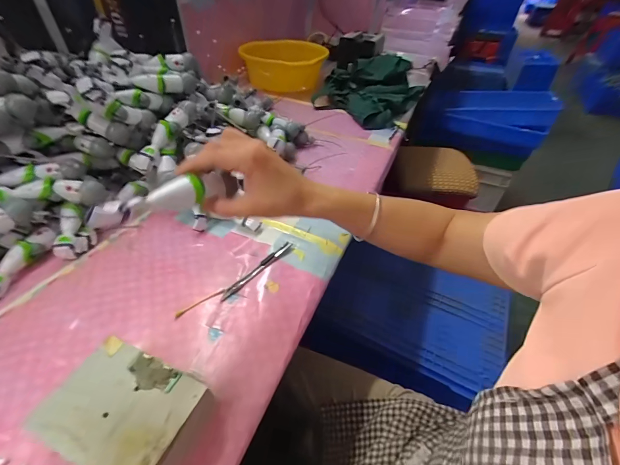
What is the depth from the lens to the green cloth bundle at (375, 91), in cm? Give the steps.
Edges: (313, 96), (421, 96)
Real size across the view ≈ 33.5 cm
Size in pixels = 421 - 313 = 108 px
Focal length ≈ 300 px
Distance = focal length * real size / size in pixels = 300 * 33.5 / 108 = 93.1 cm
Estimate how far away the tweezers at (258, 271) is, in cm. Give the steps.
Edges: (221, 298), (292, 243)
Real size across the view ≈ 13.3 cm
Size in pixels = sqrt((292 - 221)^2 + (298 - 243)^2) = 90 px
Distance = focal length * real size / size in pixels = 300 * 13.3 / 90 = 44.3 cm
